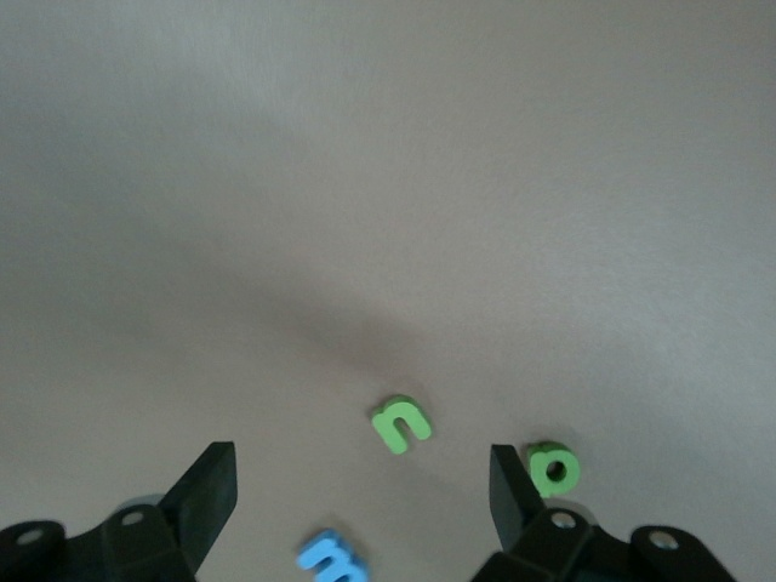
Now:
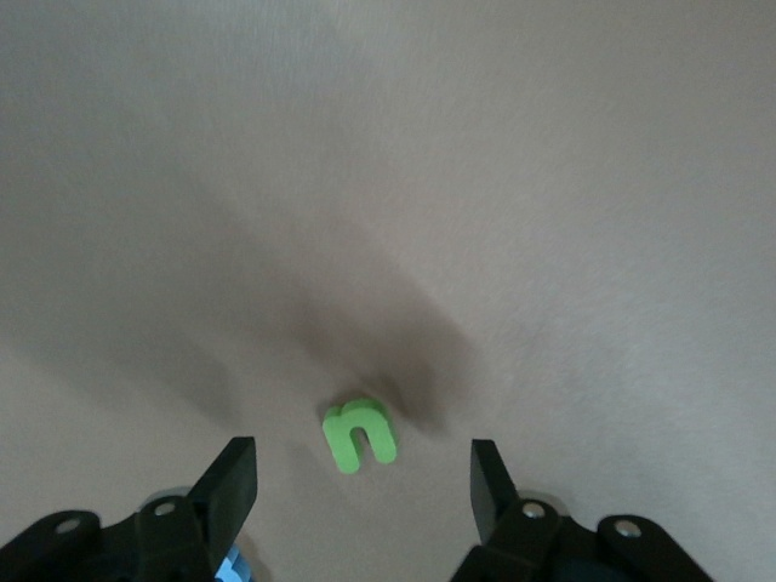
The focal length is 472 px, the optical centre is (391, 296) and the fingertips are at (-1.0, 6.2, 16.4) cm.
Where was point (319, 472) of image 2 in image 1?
[373, 453]
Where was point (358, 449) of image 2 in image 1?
[403, 434]
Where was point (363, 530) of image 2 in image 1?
[423, 495]
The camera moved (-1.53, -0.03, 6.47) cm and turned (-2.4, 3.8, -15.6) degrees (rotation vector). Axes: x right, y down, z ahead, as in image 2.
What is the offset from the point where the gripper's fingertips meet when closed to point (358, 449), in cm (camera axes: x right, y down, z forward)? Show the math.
Match in image 1: (403, 434)
Lens distortion: small
Corrected for the turn = (403, 434) rotated by (2.4, -3.8, 15.6) degrees = (337, 407)
Shift in y = 407 − 449 = -42 px
Pixels from centre = 407 − 296 = 111 px
Depth = (focal length × move down − pixels from centre × move ahead) / shift = (472 × (-0.03) − 111 × 6.47) / (-42) = (-14.16 − 718.17) / (-42) = -732.33 / (-42) = 17.4 cm
Right of the camera = (x − centre x) × depth / focal length = (358 − 391) × 17.4 / 472 = -1.2 cm
Down from the camera = (y − centre y) × depth / focal length = (449 − 296) × 17.4 / 472 = 5.6 cm
From the fingertips = (right, down, depth) − fingertips = (-1.2, 5.6, 17.4) − (-1.0, 6.2, 16.4) = (-0.2, -0.6, 1.0) cm
Would the fingertips close on that exact spot? maybe
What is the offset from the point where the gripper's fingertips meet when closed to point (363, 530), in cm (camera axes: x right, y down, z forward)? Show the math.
Match in image 1: (423, 495)
Lens distortion: small
Corrected for the turn = (423, 495) rotated by (2.4, -3.8, 15.6) degrees = (341, 470)
Shift in y = 470 − 530 = -60 px
Pixels from centre = 470 − 296 = 174 px
Depth = (focal length × move down − pixels from centre × move ahead) / shift = (472 × (-0.03) − 174 × 6.47) / (-60) = (-14.16 − 1125.78) / (-60) = -1139.94 / (-60) = 19.0 cm
Right of the camera = (x − centre x) × depth / focal length = (363 − 391) × 19.0 / 472 = -1.1 cm
Down from the camera = (y − centre y) × depth / focal length = (530 − 296) × 19.0 / 472 = 9.4 cm
From the fingertips = (right, down, depth) − fingertips = (-1.1, 9.4, 19.0) − (-1.0, 6.2, 16.4) = (-0.1, 3.2, 2.6) cm
Would the fingertips close on that exact spot? no
